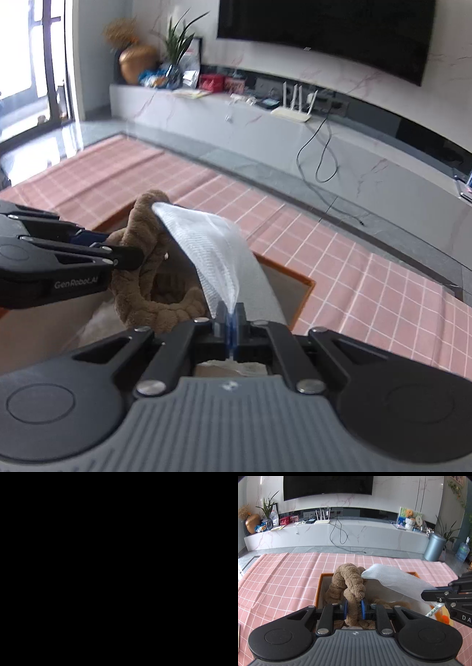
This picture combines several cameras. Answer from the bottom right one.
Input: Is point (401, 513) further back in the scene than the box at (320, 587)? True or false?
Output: true
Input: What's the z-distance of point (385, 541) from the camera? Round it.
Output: Roughly 1.3 m from the viewpoint.
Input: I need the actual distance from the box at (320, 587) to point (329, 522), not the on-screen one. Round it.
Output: My estimate is 1.2 m.
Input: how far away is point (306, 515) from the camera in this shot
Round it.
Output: I'd say 1.3 m.
